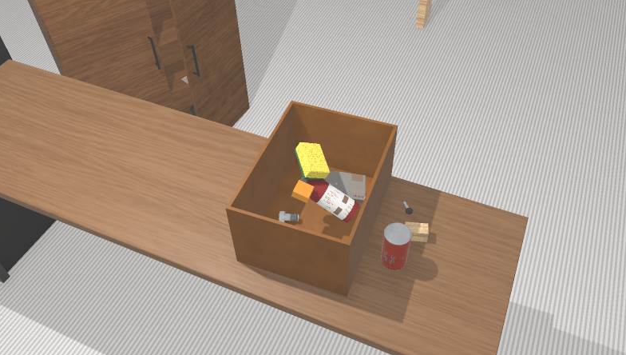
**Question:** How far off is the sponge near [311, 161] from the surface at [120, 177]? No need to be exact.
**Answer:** 0.6 m

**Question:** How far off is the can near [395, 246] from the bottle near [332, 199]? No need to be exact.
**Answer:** 0.2 m

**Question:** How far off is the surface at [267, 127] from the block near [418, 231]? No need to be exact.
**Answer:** 1.6 m

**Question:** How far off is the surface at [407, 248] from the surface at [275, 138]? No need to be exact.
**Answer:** 0.4 m

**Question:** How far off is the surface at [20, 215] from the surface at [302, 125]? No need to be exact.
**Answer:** 1.5 m

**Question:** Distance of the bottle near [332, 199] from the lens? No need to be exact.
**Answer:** 1.4 m

